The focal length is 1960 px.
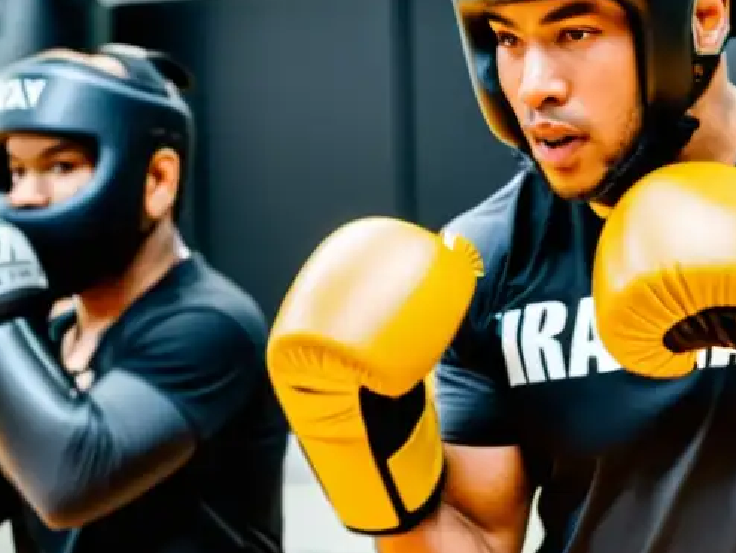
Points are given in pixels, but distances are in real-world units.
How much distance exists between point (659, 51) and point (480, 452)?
43cm

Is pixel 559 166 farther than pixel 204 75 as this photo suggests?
No

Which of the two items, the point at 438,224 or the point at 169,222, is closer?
the point at 169,222

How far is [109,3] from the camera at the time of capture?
8841mm

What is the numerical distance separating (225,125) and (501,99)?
22.2 feet

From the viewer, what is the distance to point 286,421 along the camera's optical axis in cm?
210

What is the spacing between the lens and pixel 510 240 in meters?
1.90

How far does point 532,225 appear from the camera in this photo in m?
1.90

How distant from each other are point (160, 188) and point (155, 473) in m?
0.41

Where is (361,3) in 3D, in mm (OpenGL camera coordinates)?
(-28, 1103, -7972)

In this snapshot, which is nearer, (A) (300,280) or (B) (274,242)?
(A) (300,280)

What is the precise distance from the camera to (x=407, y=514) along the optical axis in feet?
5.84

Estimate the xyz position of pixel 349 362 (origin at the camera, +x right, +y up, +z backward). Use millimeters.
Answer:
(-16, -76, -1730)

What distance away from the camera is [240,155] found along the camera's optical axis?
845cm

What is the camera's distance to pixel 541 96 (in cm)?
168

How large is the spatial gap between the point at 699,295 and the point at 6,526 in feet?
20.7

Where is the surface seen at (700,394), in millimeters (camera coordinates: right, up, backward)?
(293, -104, -1731)

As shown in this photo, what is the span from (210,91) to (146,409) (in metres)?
6.37

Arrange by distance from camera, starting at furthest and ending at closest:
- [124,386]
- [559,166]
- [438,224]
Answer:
1. [438,224]
2. [124,386]
3. [559,166]

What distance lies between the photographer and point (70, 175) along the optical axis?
2432 mm

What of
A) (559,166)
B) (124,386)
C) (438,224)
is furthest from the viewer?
(438,224)

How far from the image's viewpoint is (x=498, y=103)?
5.82 feet

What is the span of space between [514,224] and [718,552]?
0.39 meters
